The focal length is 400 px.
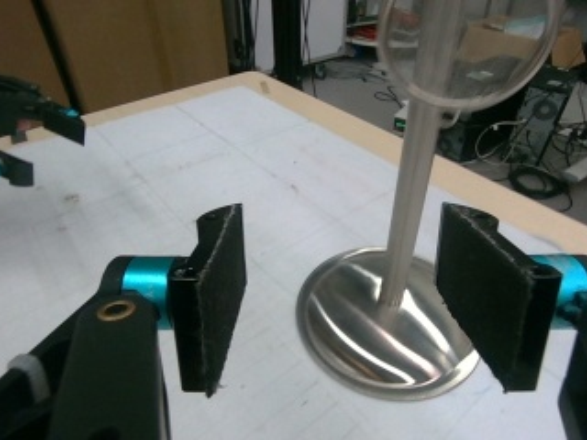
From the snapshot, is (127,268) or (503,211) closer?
(127,268)

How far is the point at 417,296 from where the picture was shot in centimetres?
32.2

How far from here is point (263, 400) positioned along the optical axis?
0.884 ft

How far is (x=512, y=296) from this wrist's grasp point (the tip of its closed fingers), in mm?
51

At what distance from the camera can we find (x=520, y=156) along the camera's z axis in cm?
162.1

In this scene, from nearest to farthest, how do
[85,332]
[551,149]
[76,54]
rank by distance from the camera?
[85,332] → [76,54] → [551,149]

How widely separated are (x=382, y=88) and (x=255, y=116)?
1972 millimetres

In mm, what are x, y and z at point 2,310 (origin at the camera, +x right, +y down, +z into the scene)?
(-243, 76, 336)

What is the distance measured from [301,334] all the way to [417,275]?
11.3 centimetres

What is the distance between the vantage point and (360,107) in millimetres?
2198

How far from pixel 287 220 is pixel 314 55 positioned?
238.7cm

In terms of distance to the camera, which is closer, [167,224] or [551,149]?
[167,224]

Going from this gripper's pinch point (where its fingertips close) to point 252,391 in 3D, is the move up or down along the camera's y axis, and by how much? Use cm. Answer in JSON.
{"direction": "down", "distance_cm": 11.2}

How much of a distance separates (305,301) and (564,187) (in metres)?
1.569

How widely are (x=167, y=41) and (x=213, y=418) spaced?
1894 mm

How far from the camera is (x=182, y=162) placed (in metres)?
0.517

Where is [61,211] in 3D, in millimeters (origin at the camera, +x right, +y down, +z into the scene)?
(-255, -9, 441)

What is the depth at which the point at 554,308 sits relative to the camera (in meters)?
0.067

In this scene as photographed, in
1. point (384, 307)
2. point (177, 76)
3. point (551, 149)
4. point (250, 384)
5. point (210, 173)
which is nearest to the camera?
point (250, 384)

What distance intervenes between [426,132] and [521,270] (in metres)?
0.166

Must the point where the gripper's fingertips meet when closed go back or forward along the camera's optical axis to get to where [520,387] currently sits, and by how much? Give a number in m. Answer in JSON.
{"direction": "back", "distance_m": 0.039}

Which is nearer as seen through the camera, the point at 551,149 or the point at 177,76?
the point at 551,149

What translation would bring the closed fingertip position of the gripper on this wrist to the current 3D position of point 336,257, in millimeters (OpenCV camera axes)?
(29, 28, 256)

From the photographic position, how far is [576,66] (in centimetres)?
227.8

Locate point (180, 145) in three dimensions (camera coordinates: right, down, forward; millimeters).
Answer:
(-154, -102, 548)

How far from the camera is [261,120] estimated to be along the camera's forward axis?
1.989 feet

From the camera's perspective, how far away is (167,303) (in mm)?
74
